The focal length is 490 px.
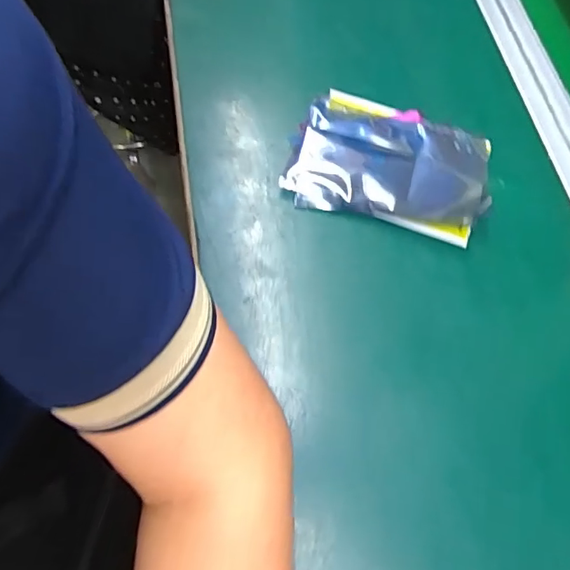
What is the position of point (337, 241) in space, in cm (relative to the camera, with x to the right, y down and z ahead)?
(3.8, -3.1, 35.9)

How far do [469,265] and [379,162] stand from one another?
0.10 metres

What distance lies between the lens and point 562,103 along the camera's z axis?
0.42 m

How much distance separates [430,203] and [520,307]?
101mm

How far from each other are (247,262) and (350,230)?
0.261ft

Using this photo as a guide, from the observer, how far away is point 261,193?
37.7 centimetres

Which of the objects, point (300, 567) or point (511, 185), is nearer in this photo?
point (300, 567)

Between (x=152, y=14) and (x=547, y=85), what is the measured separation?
1.976 ft

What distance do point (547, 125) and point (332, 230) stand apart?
0.22 m

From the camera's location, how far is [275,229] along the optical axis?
0.36 meters

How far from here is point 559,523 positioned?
294 mm

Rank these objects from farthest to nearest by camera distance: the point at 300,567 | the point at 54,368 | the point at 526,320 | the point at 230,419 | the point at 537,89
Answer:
the point at 537,89 > the point at 526,320 > the point at 300,567 > the point at 230,419 > the point at 54,368

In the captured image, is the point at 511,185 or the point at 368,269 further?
the point at 511,185

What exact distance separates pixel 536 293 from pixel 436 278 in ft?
0.24

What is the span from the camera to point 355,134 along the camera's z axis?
0.39 metres

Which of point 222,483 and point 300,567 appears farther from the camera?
point 300,567

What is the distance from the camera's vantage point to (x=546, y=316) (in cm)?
35.0

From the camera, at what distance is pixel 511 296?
35.4cm

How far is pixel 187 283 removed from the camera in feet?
0.70

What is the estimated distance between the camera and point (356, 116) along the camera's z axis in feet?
1.32

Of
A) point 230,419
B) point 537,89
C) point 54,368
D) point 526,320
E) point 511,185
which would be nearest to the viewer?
point 54,368

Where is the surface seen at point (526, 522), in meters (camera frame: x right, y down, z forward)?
(0.146, 0.144, 0.296)

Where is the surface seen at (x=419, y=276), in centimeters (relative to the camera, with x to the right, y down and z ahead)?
(9.7, -0.6, 35.4)
